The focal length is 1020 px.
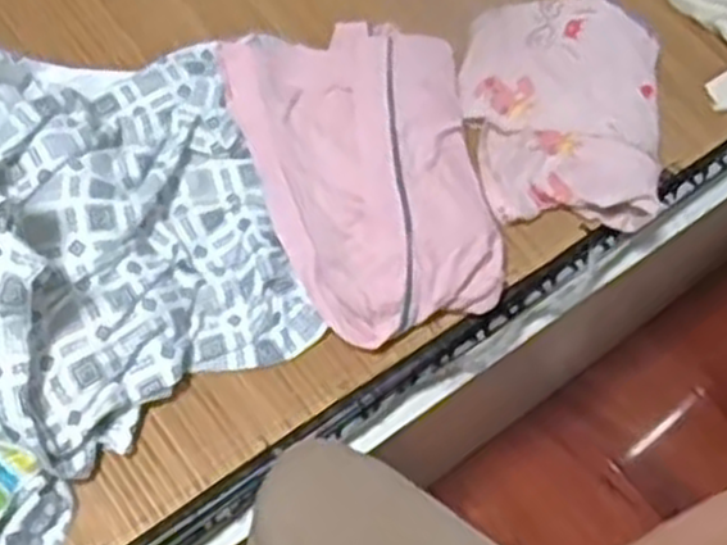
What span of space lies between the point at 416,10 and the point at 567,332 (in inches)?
18.84

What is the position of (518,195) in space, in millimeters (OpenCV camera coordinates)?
(124, -62, 822)

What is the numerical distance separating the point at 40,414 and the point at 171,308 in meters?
0.115

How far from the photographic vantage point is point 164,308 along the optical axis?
71.2 centimetres

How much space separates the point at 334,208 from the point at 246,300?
0.099 m

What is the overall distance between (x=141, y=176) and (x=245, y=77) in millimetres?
126

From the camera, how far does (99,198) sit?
728 mm

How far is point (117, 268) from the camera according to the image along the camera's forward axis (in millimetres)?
712

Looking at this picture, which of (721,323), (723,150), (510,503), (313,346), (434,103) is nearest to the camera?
(313,346)

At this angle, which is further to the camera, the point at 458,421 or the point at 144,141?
the point at 458,421

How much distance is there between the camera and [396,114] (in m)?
0.813

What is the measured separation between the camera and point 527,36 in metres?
0.880

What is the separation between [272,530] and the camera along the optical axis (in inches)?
26.27

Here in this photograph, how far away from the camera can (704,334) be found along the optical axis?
1.273 m

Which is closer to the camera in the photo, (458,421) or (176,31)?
(176,31)

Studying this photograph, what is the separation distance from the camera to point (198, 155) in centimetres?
80.5

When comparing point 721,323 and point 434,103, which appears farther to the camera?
point 721,323

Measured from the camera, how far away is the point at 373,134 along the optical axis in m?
0.804

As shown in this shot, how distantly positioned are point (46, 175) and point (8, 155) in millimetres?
32

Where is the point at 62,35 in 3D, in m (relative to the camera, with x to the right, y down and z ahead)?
(-0.259, -0.204, 0.869)

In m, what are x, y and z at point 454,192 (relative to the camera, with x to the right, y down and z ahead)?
(0.070, -0.062, 0.795)

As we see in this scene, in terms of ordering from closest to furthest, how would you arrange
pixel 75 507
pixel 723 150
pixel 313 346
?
pixel 75 507
pixel 313 346
pixel 723 150

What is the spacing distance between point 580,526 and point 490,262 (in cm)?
45.9
